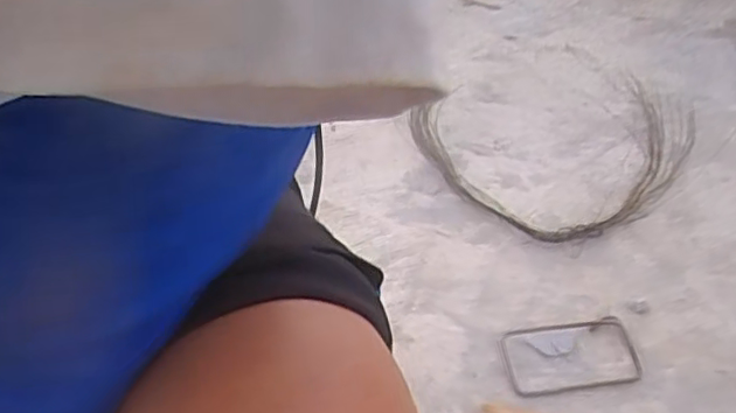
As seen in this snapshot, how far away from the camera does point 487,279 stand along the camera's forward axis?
96.0 centimetres

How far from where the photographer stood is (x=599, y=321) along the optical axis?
918 mm

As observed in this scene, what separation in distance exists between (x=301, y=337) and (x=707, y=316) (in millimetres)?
806

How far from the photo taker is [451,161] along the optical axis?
1.134 metres

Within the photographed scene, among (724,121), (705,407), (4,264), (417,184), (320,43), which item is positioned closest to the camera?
(320,43)

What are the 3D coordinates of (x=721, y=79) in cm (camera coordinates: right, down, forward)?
(69.1, -24.8, 136.2)

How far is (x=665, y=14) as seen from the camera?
1563 millimetres

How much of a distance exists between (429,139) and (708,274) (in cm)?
47.2

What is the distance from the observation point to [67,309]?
8.87 inches

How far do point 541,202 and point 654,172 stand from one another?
0.213 metres

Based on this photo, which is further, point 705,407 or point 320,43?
point 705,407

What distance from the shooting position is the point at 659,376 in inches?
34.26

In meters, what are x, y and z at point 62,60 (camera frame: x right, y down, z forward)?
(-0.055, -0.026, 0.125)

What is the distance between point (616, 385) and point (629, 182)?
372 millimetres

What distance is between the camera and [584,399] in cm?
84.5

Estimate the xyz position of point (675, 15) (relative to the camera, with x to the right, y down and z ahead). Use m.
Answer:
(0.684, -0.424, 1.547)

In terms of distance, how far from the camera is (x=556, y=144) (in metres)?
1.178

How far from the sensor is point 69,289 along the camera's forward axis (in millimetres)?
224

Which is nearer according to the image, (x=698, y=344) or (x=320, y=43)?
(x=320, y=43)

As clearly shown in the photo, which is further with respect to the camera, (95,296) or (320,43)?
(95,296)

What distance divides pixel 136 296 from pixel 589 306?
79.9 centimetres

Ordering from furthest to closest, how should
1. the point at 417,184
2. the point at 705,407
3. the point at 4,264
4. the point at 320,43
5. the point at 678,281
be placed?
the point at 417,184
the point at 678,281
the point at 705,407
the point at 4,264
the point at 320,43

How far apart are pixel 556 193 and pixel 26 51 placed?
1030 mm
